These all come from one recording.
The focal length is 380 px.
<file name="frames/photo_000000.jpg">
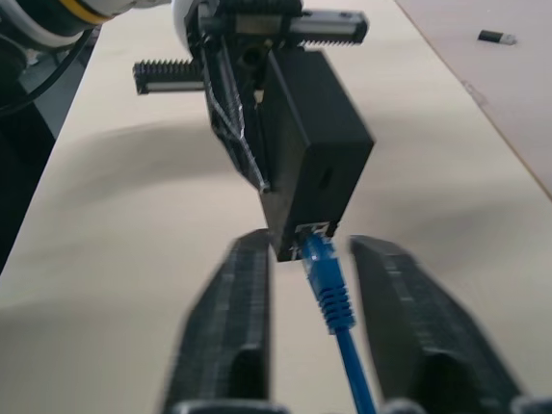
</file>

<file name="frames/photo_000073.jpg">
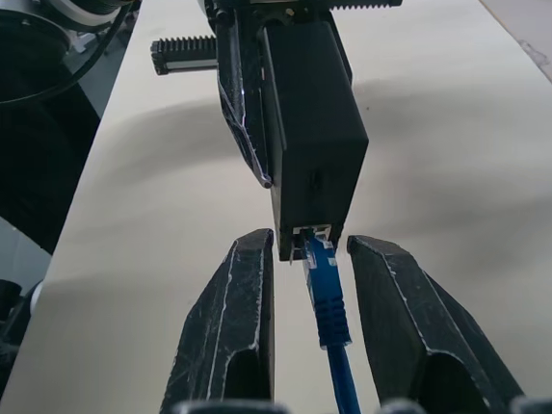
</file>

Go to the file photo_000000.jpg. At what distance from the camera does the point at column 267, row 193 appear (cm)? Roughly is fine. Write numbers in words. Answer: Thirteen centimetres
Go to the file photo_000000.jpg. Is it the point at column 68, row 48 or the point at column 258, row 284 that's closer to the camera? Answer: The point at column 258, row 284
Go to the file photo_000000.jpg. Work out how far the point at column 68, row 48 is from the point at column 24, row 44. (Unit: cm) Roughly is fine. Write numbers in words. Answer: Three centimetres
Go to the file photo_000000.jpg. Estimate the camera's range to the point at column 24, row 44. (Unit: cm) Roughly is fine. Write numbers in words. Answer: Twenty-five centimetres
